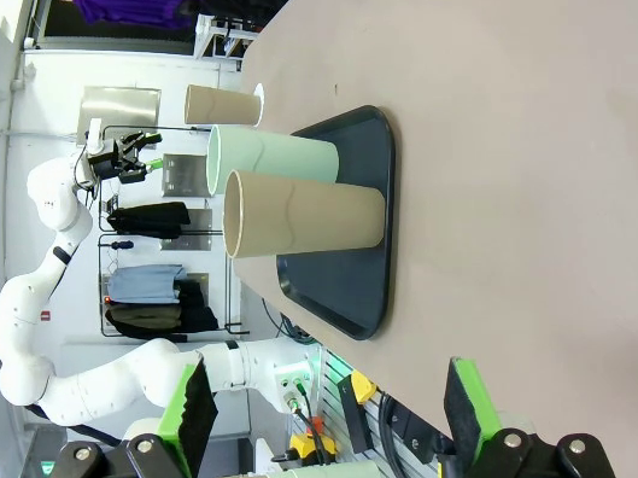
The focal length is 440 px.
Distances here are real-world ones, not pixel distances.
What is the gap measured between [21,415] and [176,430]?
508.0 centimetres

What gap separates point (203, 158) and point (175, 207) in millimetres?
546

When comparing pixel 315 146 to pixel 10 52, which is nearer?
pixel 315 146

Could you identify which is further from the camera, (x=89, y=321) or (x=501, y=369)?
(x=89, y=321)

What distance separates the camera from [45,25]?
3566 mm

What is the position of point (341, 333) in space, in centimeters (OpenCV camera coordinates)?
(2.9, 12.0, 54.6)

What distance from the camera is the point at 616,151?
21.9cm

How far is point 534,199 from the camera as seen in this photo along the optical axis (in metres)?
0.281

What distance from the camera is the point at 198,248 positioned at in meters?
4.243

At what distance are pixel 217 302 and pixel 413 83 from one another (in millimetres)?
4152

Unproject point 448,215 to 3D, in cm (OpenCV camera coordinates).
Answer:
(11.2, -2.1, 36.8)

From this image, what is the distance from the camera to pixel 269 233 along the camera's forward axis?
39.5 centimetres

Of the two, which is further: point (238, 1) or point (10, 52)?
point (10, 52)

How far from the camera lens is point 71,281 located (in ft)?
12.449

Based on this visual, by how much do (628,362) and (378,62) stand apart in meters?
0.401

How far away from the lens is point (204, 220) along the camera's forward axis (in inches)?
168.22

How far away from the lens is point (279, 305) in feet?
2.529
